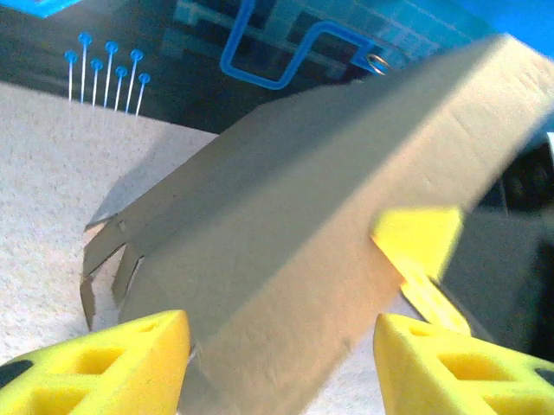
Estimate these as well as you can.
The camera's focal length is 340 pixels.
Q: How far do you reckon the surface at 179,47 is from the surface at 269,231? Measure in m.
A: 0.472 m
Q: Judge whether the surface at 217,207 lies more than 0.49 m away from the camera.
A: No
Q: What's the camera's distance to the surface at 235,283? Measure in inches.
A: 6.6 in
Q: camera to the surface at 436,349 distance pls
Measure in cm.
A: 6.9 cm
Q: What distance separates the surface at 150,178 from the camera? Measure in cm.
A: 57.4 cm
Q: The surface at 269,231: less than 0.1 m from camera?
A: No
